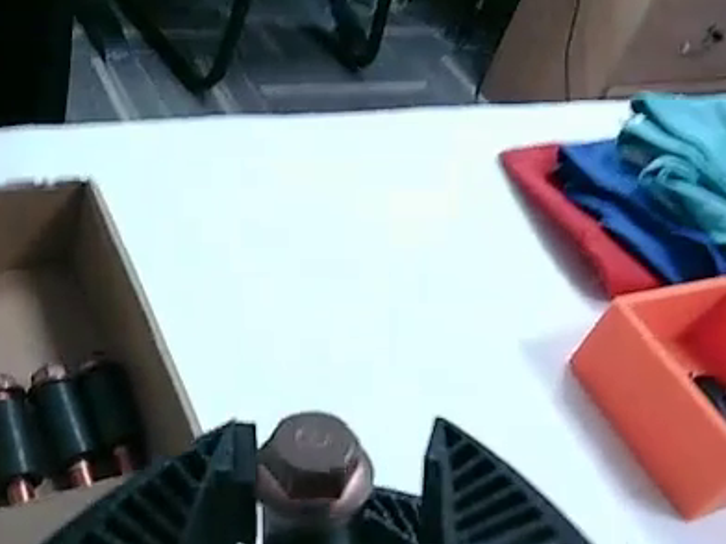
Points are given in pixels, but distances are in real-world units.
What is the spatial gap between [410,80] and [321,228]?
157.8 centimetres

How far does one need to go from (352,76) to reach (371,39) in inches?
3.49

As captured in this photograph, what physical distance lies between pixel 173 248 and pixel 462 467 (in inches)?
13.25

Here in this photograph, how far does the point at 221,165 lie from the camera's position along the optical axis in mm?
484

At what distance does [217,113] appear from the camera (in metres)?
1.653

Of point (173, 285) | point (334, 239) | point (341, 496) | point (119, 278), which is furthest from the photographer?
point (334, 239)

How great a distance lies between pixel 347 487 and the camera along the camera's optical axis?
138 millimetres

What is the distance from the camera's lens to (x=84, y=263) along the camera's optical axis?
381 millimetres

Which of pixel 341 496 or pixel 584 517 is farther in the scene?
pixel 584 517

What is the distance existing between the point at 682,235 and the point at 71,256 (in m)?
0.348

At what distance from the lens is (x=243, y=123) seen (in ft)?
1.700

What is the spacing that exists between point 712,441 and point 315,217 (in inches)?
9.19

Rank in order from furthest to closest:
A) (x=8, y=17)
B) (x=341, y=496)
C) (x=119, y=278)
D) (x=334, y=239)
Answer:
(x=8, y=17)
(x=334, y=239)
(x=119, y=278)
(x=341, y=496)

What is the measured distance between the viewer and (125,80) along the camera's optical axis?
162.8 centimetres

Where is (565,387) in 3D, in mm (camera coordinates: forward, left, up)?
(450, -107, -61)

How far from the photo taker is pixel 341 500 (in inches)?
5.38

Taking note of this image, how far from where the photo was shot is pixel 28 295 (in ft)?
1.225

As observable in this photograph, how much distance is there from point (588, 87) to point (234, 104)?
773mm

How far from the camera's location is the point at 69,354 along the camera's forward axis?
359 millimetres

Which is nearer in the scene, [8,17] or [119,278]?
[119,278]

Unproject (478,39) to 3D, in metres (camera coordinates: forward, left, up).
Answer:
(2.262, -0.302, 0.610)

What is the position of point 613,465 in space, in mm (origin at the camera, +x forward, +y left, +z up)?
(421, -123, -96)

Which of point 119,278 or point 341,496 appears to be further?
point 119,278
